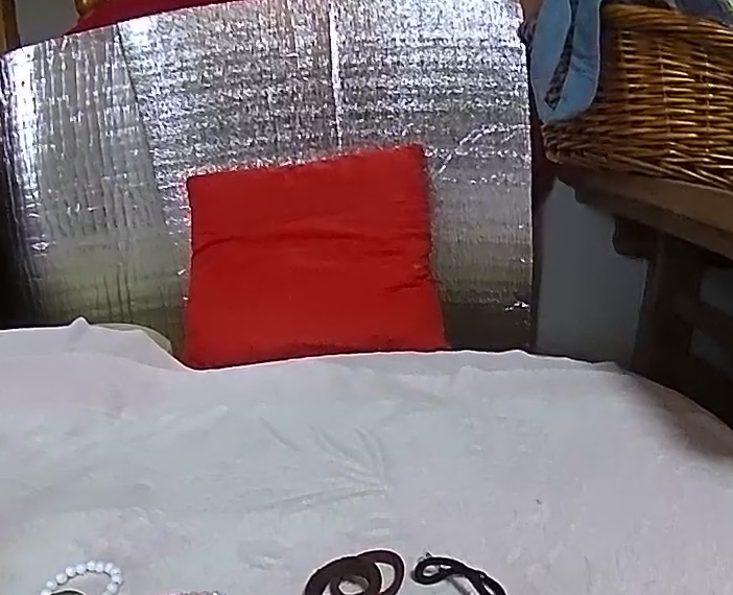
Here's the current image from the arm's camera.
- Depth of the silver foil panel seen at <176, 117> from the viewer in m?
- I'd say 1.127 m.
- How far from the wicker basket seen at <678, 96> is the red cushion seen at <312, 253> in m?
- Somewhere around 0.597 m.
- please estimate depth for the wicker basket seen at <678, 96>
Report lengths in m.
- 0.697 m from the camera.
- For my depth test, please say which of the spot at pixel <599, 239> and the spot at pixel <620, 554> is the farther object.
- The spot at pixel <599, 239> is more distant.
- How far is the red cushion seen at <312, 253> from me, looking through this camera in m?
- It's 1.029 m away.
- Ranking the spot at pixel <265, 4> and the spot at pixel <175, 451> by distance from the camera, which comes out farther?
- The spot at pixel <265, 4> is farther.
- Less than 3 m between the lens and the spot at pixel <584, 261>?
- yes
